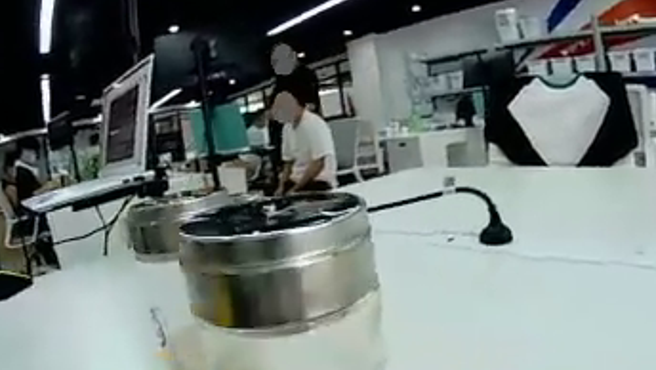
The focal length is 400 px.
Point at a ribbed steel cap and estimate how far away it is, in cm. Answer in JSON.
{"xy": [266, 264], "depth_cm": 8.6}
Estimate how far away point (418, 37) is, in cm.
561.4
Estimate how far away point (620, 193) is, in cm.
52.0
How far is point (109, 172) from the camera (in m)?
0.86
